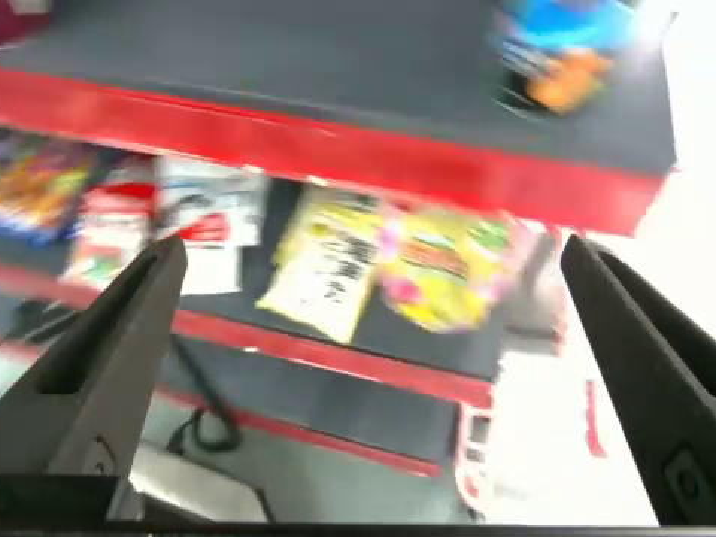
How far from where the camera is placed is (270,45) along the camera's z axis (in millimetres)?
321

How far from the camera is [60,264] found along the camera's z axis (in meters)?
0.723

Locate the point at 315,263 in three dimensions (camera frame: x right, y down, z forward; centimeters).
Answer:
(-6.0, -0.7, 68.8)

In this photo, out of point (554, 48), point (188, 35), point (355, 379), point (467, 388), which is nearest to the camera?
point (554, 48)

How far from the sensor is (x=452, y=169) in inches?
11.22

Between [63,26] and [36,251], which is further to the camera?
[36,251]

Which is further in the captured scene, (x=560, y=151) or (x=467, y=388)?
(x=467, y=388)

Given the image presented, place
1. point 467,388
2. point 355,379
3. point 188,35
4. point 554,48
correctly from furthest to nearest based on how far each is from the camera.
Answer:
point 355,379, point 467,388, point 188,35, point 554,48

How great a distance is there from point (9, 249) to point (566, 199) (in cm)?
80.0

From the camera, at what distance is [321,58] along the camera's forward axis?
0.312m

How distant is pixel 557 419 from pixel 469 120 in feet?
3.154

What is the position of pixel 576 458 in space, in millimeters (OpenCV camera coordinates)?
(453, 396, 1041)

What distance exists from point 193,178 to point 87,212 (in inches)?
6.71

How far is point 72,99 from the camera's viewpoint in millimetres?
316

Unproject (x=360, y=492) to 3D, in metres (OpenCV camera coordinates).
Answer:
(0.004, 0.485, 1.059)

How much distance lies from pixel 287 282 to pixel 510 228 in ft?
1.001

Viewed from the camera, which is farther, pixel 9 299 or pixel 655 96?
pixel 9 299

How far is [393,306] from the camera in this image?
0.681 m

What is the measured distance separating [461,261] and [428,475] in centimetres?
60.0

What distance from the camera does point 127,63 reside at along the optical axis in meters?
0.313

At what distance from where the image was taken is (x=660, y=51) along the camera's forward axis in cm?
30.6

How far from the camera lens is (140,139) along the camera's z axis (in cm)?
32.0

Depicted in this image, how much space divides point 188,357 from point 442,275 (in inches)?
27.71
